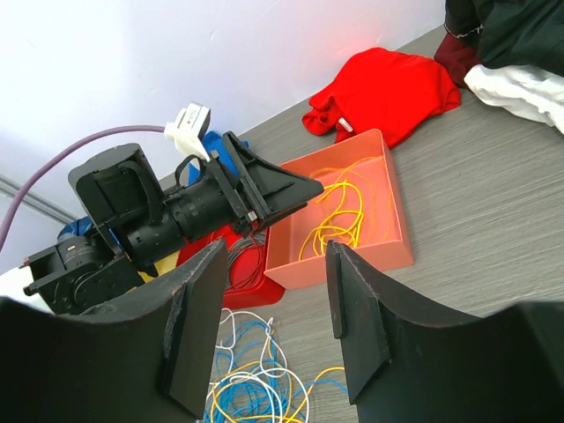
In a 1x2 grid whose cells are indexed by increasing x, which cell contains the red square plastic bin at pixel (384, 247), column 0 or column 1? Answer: Column 1
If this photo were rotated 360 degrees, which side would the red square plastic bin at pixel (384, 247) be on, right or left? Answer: Right
